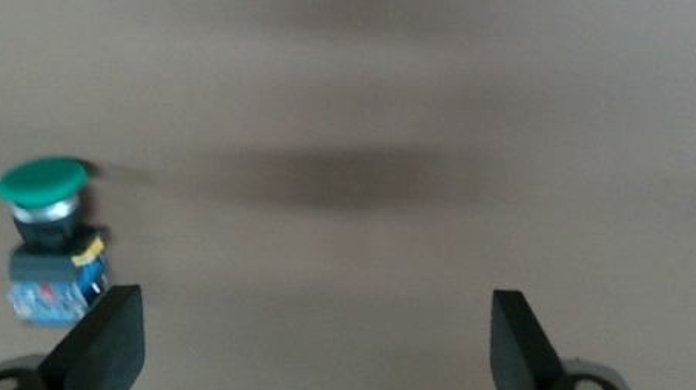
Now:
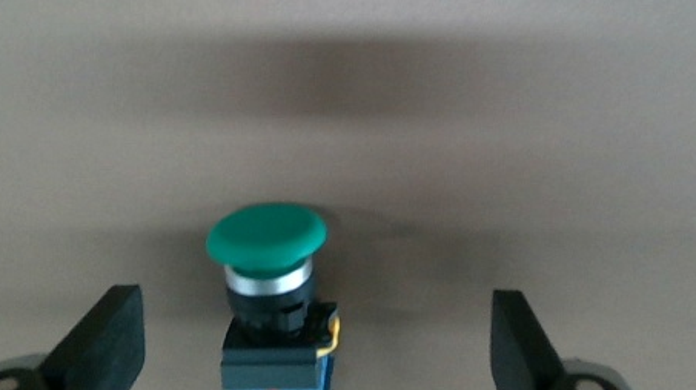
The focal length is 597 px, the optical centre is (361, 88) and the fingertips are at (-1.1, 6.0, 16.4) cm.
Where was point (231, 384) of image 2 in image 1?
[16, 278]
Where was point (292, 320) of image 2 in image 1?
[54, 237]
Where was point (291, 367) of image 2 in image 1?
[57, 268]
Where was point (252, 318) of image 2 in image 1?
[27, 235]
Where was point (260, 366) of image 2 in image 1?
[36, 266]
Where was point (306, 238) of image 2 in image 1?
[65, 184]
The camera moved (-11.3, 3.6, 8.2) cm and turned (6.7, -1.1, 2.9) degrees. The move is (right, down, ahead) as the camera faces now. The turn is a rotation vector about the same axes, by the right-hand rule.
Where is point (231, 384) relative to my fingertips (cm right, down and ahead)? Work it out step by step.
Match in image 1: (16, 278)
Lens distortion: small
Without the rotation = (16, 278) rotated by (-6.7, 1.1, -2.9) degrees = (27, 374)
Shift in x = 27 - 231 = -204 px
Pixels from centre = 27 - 361 = -334 px
Depth = (focal length · move right - pixels from centre · move ahead) / shift = (597 · (-11.3) - (-334) · 8.2) / (-204) = (-6746.1 - (-2738.8)) / (-204) = -4007.3 / (-204) = 19.6 cm
Right of the camera ≈ -4.4 cm
Down from the camera ≈ 9.8 cm
Offset = (right, down, depth) - fingertips = (-4.4, 9.8, 19.6) - (-1.1, 6.0, 16.4) = (-3.3, 3.8, 3.2) cm
If I closed now, would that point be between the fingertips? no
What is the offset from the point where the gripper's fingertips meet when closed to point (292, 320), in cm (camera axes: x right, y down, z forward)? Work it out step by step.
Match in image 1: (54, 237)
Lens distortion: small
Without the rotation = (54, 237) rotated by (-6.7, 1.1, -2.9) degrees = (67, 328)
Shift in x = 67 - 292 = -225 px
Pixels from centre = 67 - 361 = -294 px
Depth = (focal length · move right - pixels from centre · move ahead) / shift = (597 · (-11.3) - (-294) · 8.2) / (-225) = (-6746.1 - (-2410.8)) / (-225) = -4335.3 / (-225) = 19.3 cm
Right of the camera = (x - centre x) · depth / focal length = (292 - 361) · 19.3 / 597 = -2.2 cm
Down from the camera = (y - centre y) · depth / focal length = (320 - 88) · 19.3 / 597 = 7.5 cm
Offset = (right, down, depth) - fingertips = (-2.2, 7.5, 19.3) - (-1.1, 6.0, 16.4) = (-1.1, 1.5, 2.9) cm
If I closed now, would that point be between the fingertips? no
